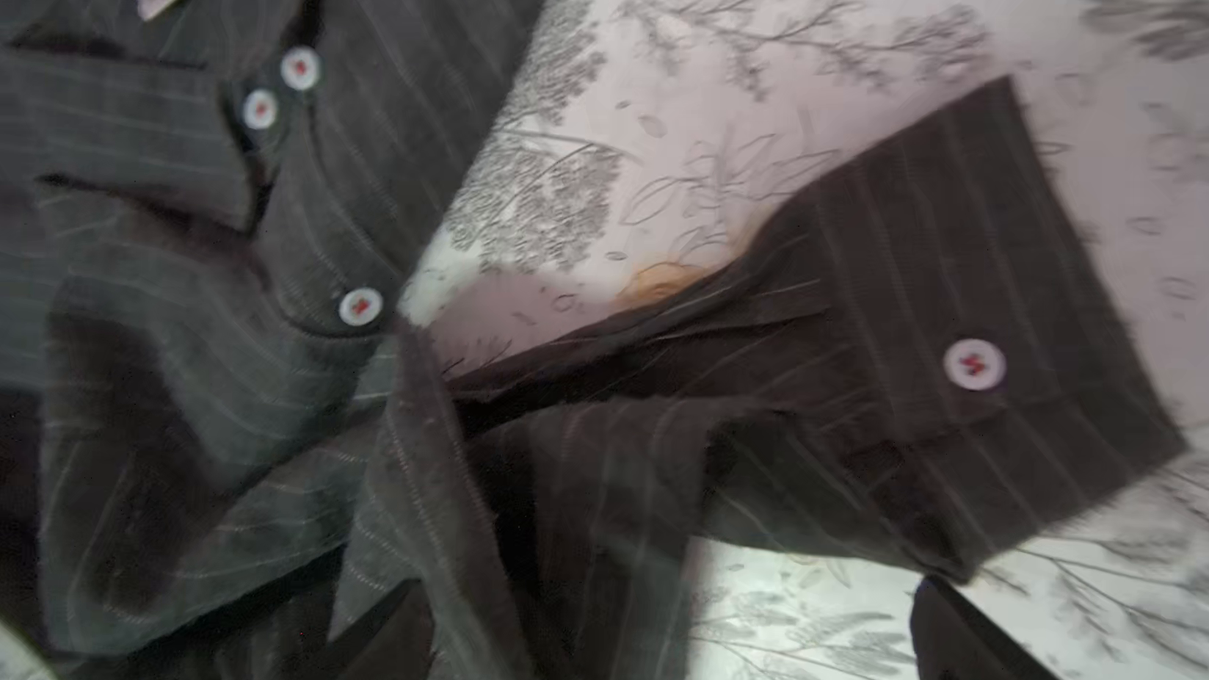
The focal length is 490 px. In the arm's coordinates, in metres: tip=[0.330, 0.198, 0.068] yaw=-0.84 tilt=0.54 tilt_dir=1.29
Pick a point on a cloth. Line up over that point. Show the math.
Cloth: pixel (231, 224)
Going straight down, the gripper lands at: (710, 528)
Gap right in the image: about -0.177 m
Gap up in the image: about 0.085 m
Image right, in the arm's axes = (cos(yaw), sin(yaw)) = (cos(-0.84), sin(-0.84)) = (0.667, -0.745)
Image up, in the arm's axes = (-sin(yaw), cos(yaw)) = (0.745, 0.667)
Move = gap right * image right + gap up * image up = -0.177 * (0.667, -0.745) + 0.085 * (0.745, 0.667) = (-0.055, 0.189) m
Target = tip + move = (0.330, 0.198) + (-0.055, 0.189) = (0.275, 0.387) m
Distance to move = sqrt((-0.055)^2 + 0.189^2) = 0.197 m
Lined up before moving (within 0.02 m)? 0.197 >= 0.02, so no
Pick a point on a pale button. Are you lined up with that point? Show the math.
Pale button: pixel (975, 365)
Going straight down, the gripper lands at: (710, 528)
Gap right in the image: about 0.064 m
Gap up in the image: about 0.041 m
Image right, in the arm's axes = (cos(yaw), sin(yaw)) = (cos(-0.84), sin(-0.84)) = (0.667, -0.745)
Image up, in the arm's axes = (-sin(yaw), cos(yaw)) = (0.745, 0.667)
Move = gap right * image right + gap up * image up = 0.064 * (0.667, -0.745) + 0.041 * (0.745, 0.667) = (0.073, -0.020) m
Target = tip + move = (0.330, 0.198) + (0.073, -0.020) = (0.403, 0.178) m
Distance to move = sqrt(0.073^2 + (-0.020)^2) = 0.076 m
Lined up (within 0.02 m)? 0.076 >= 0.02, so no
